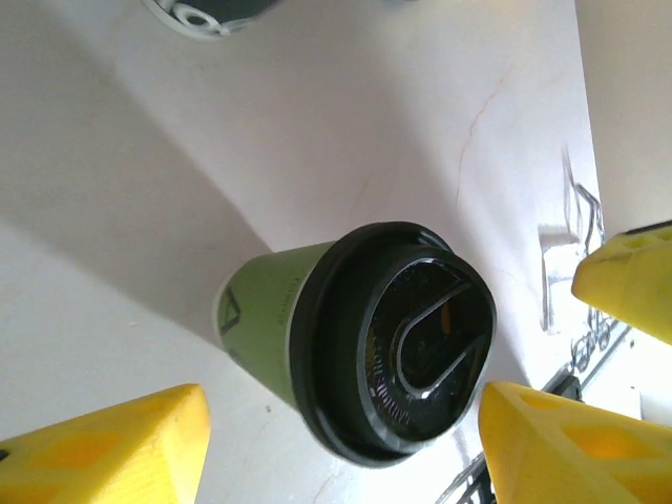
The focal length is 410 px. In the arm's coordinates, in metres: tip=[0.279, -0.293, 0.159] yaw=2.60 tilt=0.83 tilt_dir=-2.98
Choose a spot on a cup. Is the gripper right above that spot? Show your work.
Cup: pixel (261, 316)
Going straight down, the gripper lands at: (159, 335)
Gap right in the picture ≈ 0.017 m
Gap up in the picture ≈ 0.015 m
Picture right, in the arm's axes = (cos(yaw), sin(yaw)) = (cos(2.60), sin(2.60)) = (-0.857, 0.516)
Picture up, in the arm's axes = (-sin(yaw), cos(yaw)) = (-0.516, -0.857)
Move = gap right · picture right + gap up · picture up = 0.017 · (-0.857, 0.516) + 0.015 · (-0.516, -0.857) = (-0.022, -0.004) m
New position = tip + move = (0.279, -0.293) + (-0.022, -0.004) = (0.257, -0.297) m
Length of the move = √((-0.022)² + (-0.004)²) = 0.022 m
Lined up (within 0.02 m)? 0.022 ≥ 0.02, so no
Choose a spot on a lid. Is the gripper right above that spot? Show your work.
Lid: pixel (404, 341)
Going straight down, the gripper lands at: (159, 335)
Gap right in the picture ≈ 0.045 m
Gap up in the picture ≈ 0.007 m
Picture right, in the arm's axes = (cos(yaw), sin(yaw)) = (cos(2.60), sin(2.60)) = (-0.857, 0.516)
Picture up, in the arm's axes = (-sin(yaw), cos(yaw)) = (-0.516, -0.857)
Move = gap right · picture right + gap up · picture up = 0.045 · (-0.857, 0.516) + 0.007 · (-0.516, -0.857) = (-0.042, 0.017) m
New position = tip + move = (0.279, -0.293) + (-0.042, 0.017) = (0.237, -0.276) m
Length of the move = √((-0.042)² + 0.017²) = 0.045 m
Lined up (within 0.02 m)? 0.045 ≥ 0.02, so no
